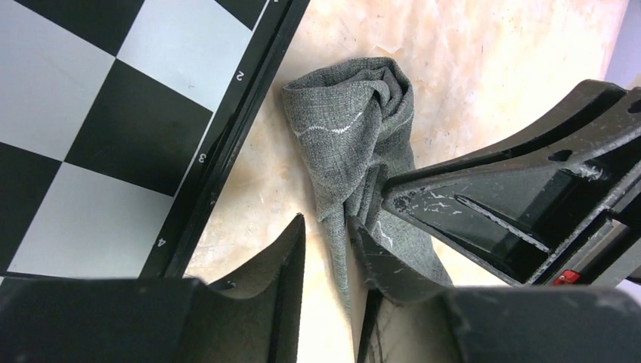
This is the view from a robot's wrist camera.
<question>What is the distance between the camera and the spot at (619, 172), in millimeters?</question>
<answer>That's 132 millimeters.</answer>
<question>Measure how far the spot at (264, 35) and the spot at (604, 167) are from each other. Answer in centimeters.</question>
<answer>15.0 centimeters</answer>
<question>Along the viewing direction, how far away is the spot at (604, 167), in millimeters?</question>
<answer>Roughly 135 millimeters.</answer>
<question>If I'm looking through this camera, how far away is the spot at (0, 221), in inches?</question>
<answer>3.6 inches from the camera.</answer>
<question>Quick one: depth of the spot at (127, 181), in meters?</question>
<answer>Maybe 0.109 meters.</answer>
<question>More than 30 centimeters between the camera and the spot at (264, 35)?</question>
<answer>No</answer>
